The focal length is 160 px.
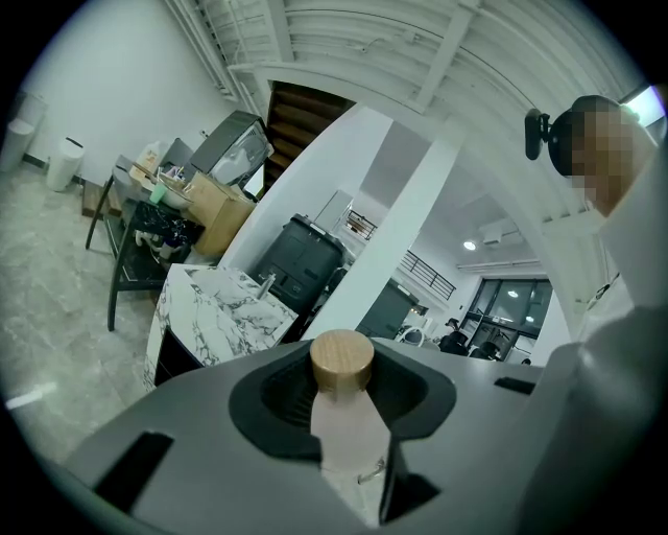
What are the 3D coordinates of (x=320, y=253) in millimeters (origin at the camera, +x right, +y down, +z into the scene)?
(-110, -78, 1191)

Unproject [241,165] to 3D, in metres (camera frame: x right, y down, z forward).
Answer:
(-1.080, -1.129, 1.491)

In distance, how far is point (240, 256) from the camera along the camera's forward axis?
117.5cm

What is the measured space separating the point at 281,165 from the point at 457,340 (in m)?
4.003

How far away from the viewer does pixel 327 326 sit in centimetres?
83.4

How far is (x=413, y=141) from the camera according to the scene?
2.814 meters

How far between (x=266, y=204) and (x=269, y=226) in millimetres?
235

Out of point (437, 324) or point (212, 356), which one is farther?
point (437, 324)

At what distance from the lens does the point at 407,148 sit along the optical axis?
3108 millimetres

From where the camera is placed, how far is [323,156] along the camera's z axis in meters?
1.298

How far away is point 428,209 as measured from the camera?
0.880 metres

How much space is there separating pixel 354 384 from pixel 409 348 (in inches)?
1.65

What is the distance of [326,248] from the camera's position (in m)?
1.196

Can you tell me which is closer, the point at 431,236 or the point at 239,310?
the point at 239,310

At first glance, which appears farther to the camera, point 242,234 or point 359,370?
point 242,234

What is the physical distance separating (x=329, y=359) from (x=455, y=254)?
7836 mm

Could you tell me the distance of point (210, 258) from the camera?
1.198m
